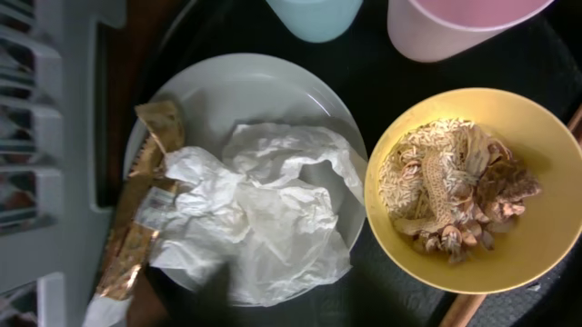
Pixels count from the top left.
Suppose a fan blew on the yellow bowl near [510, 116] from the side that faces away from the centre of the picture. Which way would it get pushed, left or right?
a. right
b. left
b

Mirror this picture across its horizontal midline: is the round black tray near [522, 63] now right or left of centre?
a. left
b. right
b

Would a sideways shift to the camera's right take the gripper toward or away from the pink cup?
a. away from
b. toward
b

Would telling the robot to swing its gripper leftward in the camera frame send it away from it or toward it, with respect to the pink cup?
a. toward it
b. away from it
b

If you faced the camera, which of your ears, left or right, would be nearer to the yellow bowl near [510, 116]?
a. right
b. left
b

